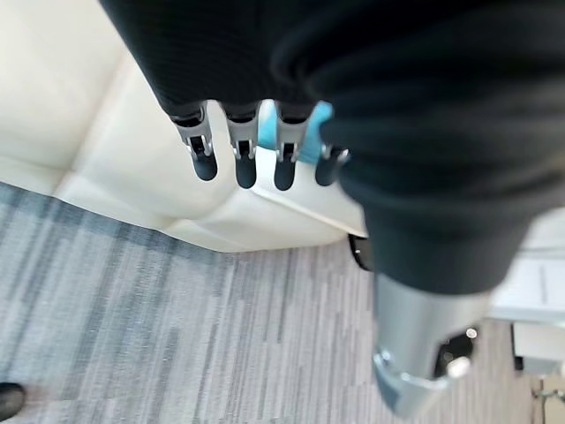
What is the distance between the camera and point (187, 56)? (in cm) Estimated at 6.6 cm.
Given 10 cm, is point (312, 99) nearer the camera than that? yes
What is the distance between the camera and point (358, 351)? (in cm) Somewhere near 113.5 cm.
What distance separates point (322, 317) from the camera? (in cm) Somewhere near 100.8 cm.
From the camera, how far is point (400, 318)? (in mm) It's 58 mm away.
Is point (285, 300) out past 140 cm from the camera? no
